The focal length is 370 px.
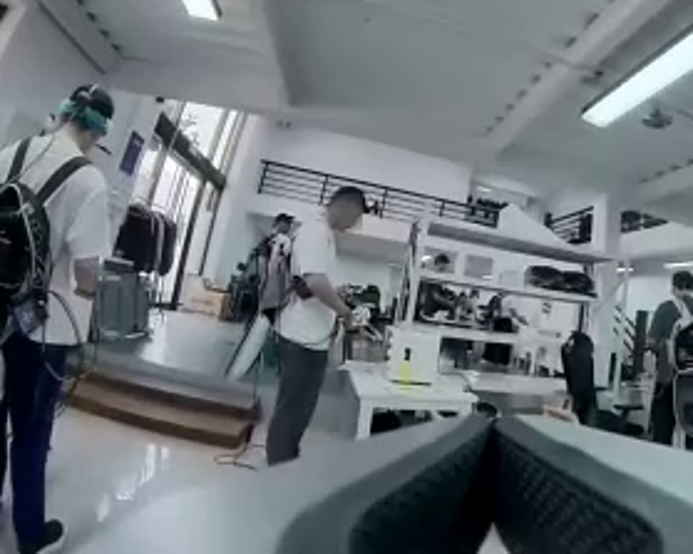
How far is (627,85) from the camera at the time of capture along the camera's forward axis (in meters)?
1.476

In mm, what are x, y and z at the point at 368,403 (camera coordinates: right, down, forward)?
(85, 595, 1777)

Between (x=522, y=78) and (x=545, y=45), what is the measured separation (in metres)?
0.409

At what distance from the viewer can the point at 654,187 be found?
3056 millimetres

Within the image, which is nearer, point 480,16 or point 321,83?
point 480,16

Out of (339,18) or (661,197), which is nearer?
(339,18)

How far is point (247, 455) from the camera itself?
8.692 ft

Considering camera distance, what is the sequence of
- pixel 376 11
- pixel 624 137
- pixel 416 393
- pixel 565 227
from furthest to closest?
pixel 565 227, pixel 624 137, pixel 376 11, pixel 416 393

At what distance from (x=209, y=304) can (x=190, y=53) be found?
4.423 meters

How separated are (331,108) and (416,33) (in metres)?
1.320

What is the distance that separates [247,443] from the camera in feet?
9.453

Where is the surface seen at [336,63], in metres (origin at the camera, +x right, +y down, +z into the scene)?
(-0.168, -1.673, 2.803)

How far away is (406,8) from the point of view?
1.940m

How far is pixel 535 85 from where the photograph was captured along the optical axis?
2.309 m

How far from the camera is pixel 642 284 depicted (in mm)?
4324

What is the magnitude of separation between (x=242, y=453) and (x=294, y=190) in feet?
15.261

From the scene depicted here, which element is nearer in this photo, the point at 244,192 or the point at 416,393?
the point at 416,393

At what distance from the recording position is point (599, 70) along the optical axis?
189.2 centimetres

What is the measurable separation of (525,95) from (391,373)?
2.301 m

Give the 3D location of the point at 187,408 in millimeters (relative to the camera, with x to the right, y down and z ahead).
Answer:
(-1295, 1030, 3081)

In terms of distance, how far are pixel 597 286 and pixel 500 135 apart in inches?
74.93

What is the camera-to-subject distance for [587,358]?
92.42 inches

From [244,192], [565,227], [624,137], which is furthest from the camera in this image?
[244,192]
